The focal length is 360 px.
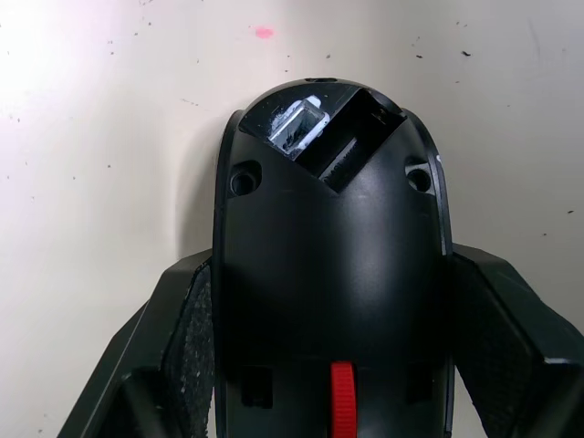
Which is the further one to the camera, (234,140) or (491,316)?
(234,140)

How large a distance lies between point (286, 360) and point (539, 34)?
0.135 m

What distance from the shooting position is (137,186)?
4.46 inches

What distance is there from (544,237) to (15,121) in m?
0.174

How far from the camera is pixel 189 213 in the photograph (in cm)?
11.1

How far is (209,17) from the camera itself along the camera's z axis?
12.6 cm

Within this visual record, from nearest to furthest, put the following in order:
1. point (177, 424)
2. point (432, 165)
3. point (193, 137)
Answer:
point (177, 424)
point (432, 165)
point (193, 137)

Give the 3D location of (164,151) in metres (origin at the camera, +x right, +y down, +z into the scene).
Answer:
(-0.042, -0.023, 0.115)

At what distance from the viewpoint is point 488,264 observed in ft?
0.241

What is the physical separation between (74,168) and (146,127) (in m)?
0.027

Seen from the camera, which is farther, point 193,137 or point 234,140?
point 193,137

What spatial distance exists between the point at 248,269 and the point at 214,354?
0.067 feet

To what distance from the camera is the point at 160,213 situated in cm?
11.1

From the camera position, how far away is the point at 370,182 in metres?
0.082

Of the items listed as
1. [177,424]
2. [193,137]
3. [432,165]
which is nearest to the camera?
[177,424]

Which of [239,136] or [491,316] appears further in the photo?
[239,136]

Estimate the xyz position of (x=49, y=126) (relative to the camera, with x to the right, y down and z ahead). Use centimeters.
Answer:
(-8.2, -3.2, 11.8)

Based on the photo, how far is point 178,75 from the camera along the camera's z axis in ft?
0.397

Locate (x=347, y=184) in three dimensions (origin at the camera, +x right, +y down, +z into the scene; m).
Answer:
(0.012, -0.009, 0.081)

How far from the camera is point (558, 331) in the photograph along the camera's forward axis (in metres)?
0.057

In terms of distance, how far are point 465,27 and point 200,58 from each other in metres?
0.093

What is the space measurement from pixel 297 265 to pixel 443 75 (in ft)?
0.284

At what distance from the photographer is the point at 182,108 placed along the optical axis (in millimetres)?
118
